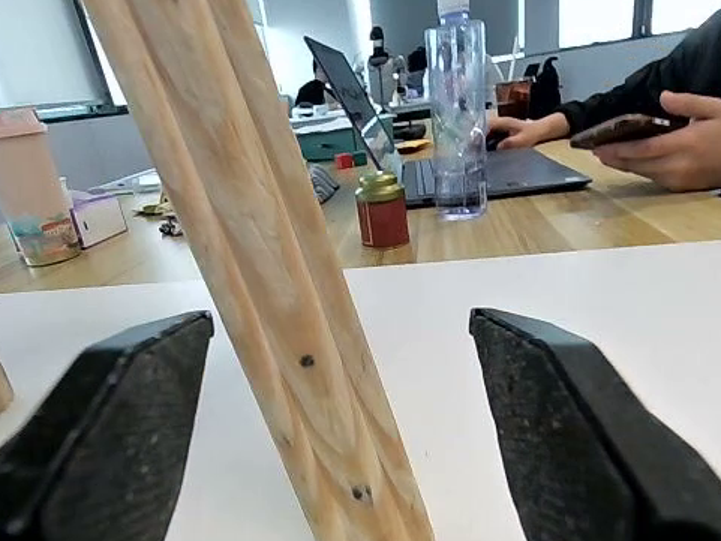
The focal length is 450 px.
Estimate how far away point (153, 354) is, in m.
0.075
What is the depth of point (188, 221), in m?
0.114
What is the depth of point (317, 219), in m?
0.123
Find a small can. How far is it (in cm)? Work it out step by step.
Location: (379, 195)
Endpoints: (377, 174), (386, 247)
Apparent size = √((386 - 377)² + (247 - 174)²) = 74 px
Actual size ≈ 7.6 cm
Depth = focal length × actual size / apparent size = 450 × 7.6 / 74 = 46.2 cm
